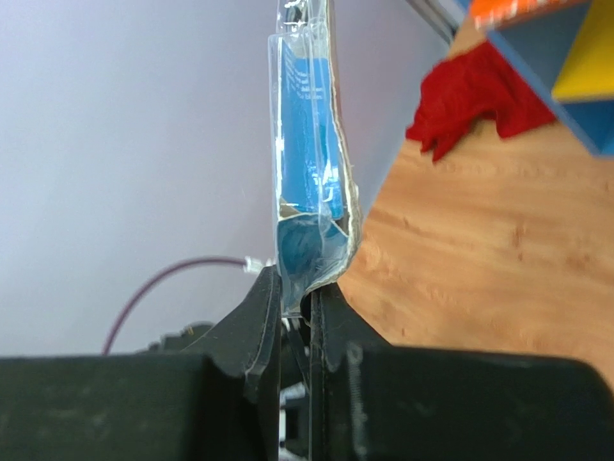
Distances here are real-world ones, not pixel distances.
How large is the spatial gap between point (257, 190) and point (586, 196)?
0.517m

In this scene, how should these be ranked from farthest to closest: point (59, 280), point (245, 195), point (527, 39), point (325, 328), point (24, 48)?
point (245, 195) → point (59, 280) → point (24, 48) → point (527, 39) → point (325, 328)

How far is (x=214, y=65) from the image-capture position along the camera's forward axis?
694 millimetres

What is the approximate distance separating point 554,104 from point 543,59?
56mm

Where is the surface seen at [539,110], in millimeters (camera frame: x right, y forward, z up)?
(340, 609, 176)

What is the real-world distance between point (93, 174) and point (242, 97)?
0.929 ft

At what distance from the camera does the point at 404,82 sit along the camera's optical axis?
85.5cm

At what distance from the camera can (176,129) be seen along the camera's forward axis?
69.2cm

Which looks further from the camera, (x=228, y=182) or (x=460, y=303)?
(x=228, y=182)

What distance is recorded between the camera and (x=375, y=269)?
29.89 inches

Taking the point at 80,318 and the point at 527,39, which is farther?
the point at 80,318

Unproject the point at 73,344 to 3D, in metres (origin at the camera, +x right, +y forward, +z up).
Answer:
(-0.404, 0.696, -0.197)

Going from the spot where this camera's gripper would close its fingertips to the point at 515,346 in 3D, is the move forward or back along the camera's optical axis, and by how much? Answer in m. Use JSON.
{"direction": "forward", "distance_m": 0.364}

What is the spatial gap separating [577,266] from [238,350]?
536mm

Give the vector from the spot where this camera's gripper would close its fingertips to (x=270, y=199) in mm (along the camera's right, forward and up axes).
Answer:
(-66, 650, 77)

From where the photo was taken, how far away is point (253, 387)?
0.066m

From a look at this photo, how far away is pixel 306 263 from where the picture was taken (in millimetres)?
121

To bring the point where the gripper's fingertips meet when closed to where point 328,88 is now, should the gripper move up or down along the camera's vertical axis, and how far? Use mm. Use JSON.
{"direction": "up", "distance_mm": 58}

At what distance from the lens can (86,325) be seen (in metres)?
0.700

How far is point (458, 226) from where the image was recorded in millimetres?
653

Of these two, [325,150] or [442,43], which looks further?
[442,43]

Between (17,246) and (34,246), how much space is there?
2.2 centimetres

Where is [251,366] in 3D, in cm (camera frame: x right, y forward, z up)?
(-1.0, 7.0, -2.3)

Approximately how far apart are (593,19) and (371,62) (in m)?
0.426

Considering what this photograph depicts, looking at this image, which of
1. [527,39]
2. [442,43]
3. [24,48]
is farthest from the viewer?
[442,43]

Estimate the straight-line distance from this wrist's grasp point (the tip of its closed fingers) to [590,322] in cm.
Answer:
45.3

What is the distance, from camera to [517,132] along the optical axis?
0.630m
